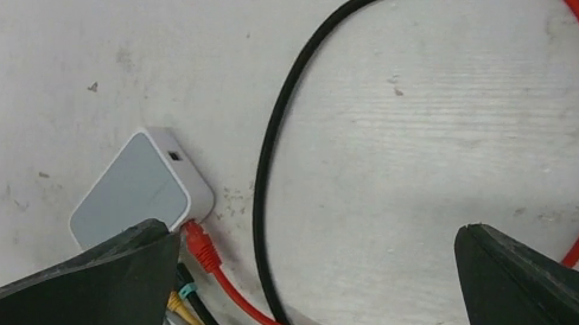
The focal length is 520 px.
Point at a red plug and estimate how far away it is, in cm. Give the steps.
Pixel: (201, 246)
Endpoints: (183, 224), (218, 267)
Span in pixels = √((218 − 183)² + (267 − 224)²) = 55 px
Real span ≈ 3.5 cm
Distance from the camera = focal length × real span ÷ span in pixels = 520 × 3.5 ÷ 55 = 33.1 cm
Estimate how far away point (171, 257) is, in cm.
14.8
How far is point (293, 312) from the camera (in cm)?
31.4
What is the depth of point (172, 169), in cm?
32.3
